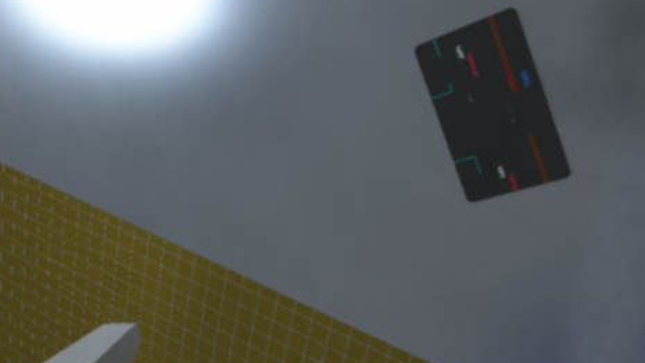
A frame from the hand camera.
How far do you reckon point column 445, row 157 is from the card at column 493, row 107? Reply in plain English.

About 36 millimetres apart.

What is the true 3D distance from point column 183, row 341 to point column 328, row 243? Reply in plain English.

It's about 1545 millimetres.

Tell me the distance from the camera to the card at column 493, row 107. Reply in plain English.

The card at column 493, row 107 sits about 284 millimetres away.

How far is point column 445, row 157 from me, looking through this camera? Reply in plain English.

Depth: 303 millimetres.

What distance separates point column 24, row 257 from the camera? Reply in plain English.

I'd say 2020 millimetres.

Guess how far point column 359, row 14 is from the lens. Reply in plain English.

305 millimetres.

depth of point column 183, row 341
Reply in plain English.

Roughly 1775 millimetres from the viewpoint.

